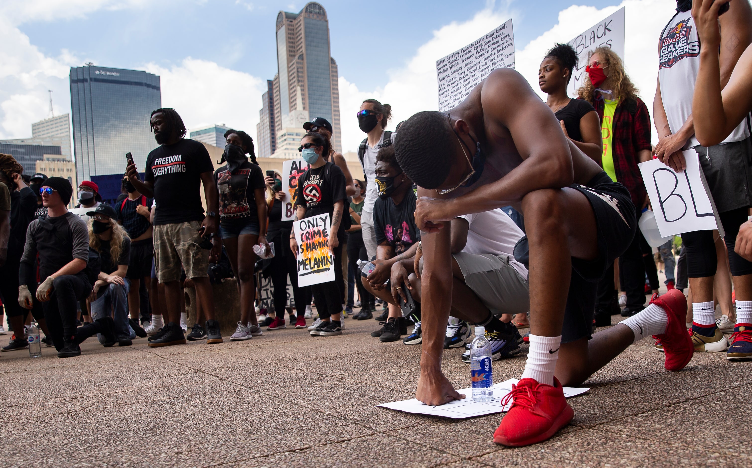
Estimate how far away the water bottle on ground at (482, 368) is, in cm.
198.8
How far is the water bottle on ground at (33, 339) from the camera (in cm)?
460.5
